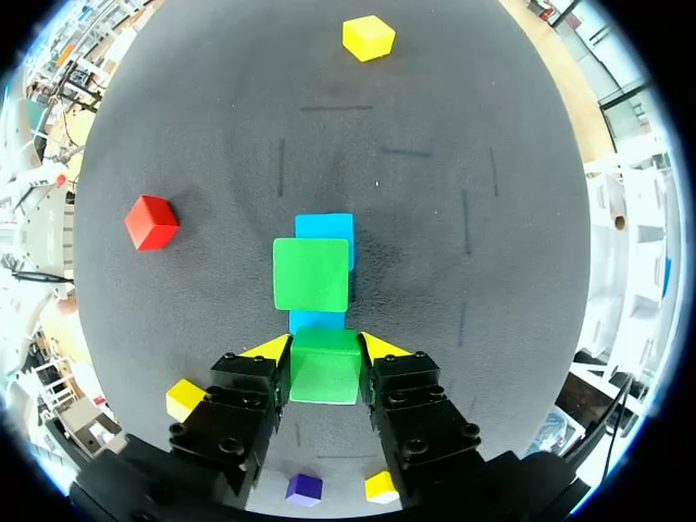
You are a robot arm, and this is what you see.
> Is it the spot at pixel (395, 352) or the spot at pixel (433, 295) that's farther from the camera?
Comparing the spot at pixel (433, 295) and the spot at pixel (395, 352), the more distant object is the spot at pixel (433, 295).
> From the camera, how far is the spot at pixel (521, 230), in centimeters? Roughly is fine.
The range from the camera to the spot at pixel (521, 230) is 14 centimetres.
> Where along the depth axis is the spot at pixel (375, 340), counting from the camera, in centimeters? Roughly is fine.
The camera is separated from the spot at pixel (375, 340) by 10 centimetres.
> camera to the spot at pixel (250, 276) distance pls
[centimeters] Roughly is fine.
As far as I can tell, the spot at pixel (250, 276) is 15 centimetres from the camera.
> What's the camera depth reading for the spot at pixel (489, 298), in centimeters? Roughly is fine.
Looking through the camera, the spot at pixel (489, 298) is about 15 centimetres away.
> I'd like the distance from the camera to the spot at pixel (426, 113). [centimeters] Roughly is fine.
The estimated depth of the spot at pixel (426, 113) from the camera is 14 centimetres.
